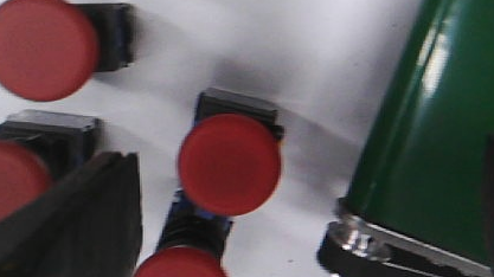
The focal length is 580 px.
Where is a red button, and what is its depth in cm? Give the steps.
Position in the image: (40, 43)
Edges: (15, 92), (64, 2)
Span in the image = √((64 − 15)² + (92 − 2)²) = 102 px
Physical span ≈ 3.6 cm
Depth = focal length × physical span / span in the image = 580 × 3.6 / 102 = 20.5 cm
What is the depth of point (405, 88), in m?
0.225
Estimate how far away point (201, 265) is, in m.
0.216
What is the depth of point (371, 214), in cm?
22.5
